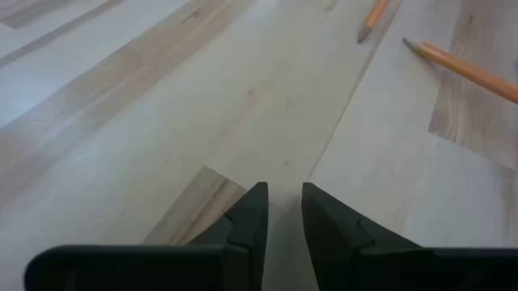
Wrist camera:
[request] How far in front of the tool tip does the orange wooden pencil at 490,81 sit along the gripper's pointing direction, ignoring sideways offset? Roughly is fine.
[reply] 5 cm or so.
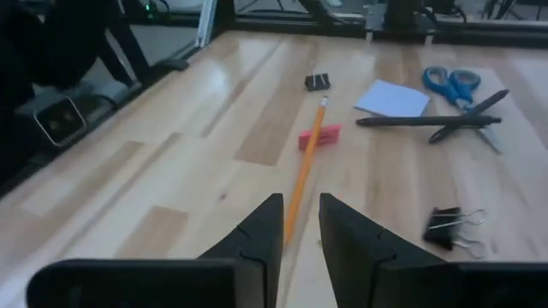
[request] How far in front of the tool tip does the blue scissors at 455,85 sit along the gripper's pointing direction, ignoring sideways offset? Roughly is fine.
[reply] 29 cm or so.
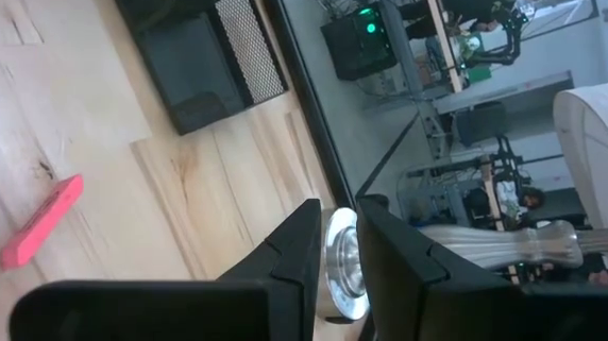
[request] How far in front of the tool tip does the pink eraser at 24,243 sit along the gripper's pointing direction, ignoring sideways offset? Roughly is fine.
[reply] 3 cm or so.
